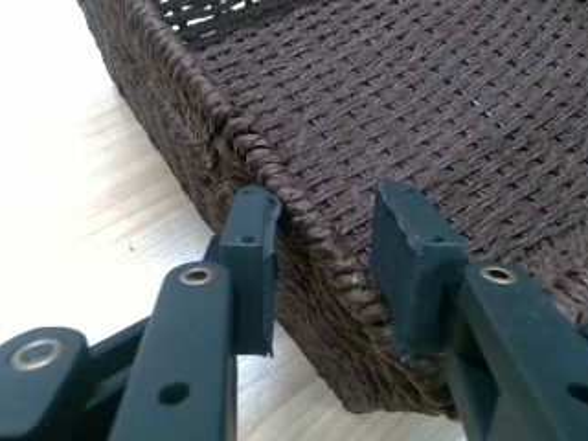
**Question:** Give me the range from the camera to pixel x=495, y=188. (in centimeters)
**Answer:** Roughly 20.4 centimeters from the viewpoint.

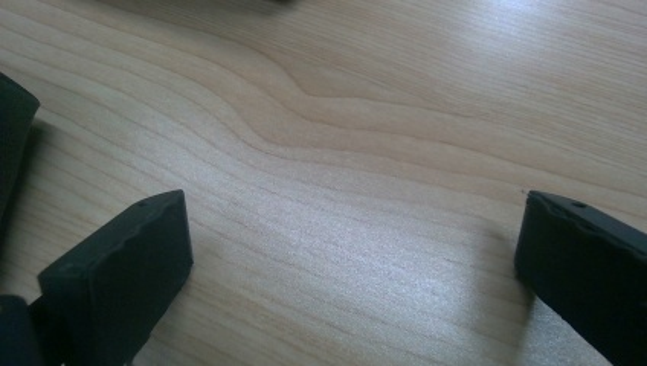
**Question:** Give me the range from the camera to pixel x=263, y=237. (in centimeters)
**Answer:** Roughly 10.0 centimeters from the viewpoint.

